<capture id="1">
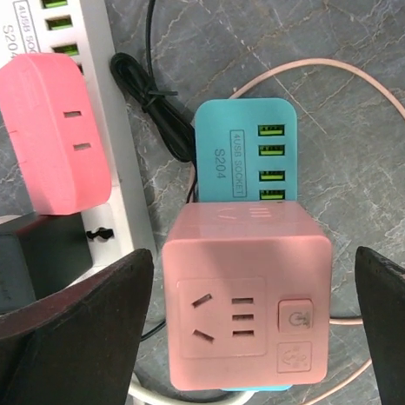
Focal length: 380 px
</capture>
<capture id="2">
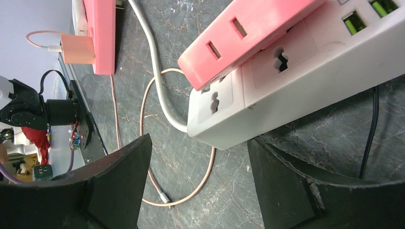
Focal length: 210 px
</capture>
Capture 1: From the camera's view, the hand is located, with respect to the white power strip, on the right.
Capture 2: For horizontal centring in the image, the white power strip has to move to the left.
